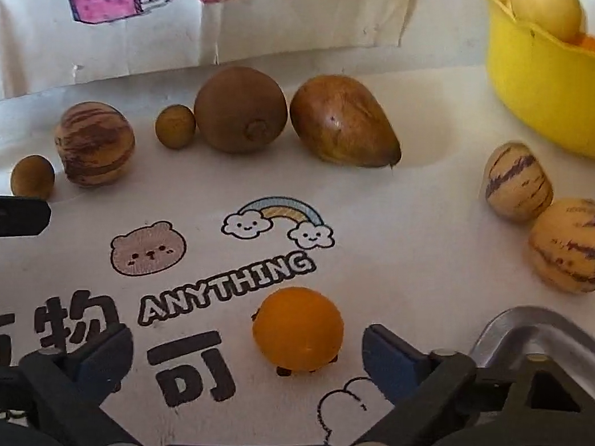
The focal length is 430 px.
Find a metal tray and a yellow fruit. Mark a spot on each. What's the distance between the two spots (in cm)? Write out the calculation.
Metal tray: at (577, 359), depth ≈ 16.4 cm
Yellow fruit: at (298, 328), depth ≈ 16.4 cm
Difference across the image ≈ 15.2 cm
Depth difference = 16.4 - 16.4 = 0.0 cm
Straight-line distance = sqrt(difference across the image^2 + depth difference^2) = sqrt(15.2^2 + 0.0^2) = 15.2 cm
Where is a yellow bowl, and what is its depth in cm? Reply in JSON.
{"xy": [571, 93], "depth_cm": 23.5}
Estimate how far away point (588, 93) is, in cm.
22.3
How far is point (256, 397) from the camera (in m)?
0.171
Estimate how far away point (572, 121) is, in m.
0.252
